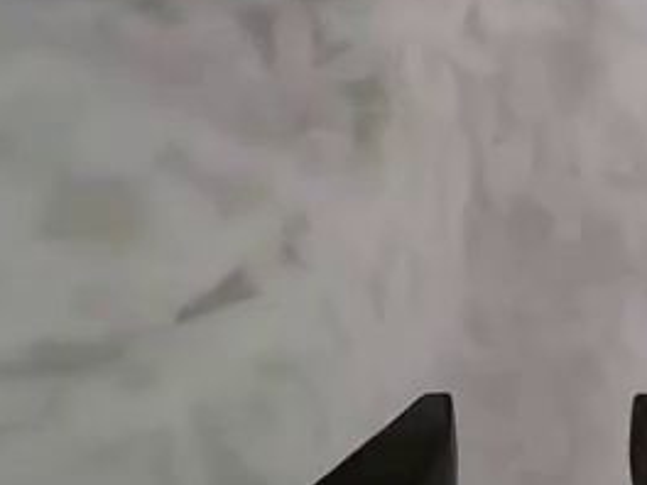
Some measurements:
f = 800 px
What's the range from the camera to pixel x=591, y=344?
Approx. 241 millimeters.
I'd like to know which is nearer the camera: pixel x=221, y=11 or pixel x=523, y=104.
Pixel x=221, y=11.
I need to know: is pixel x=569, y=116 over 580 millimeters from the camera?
No.
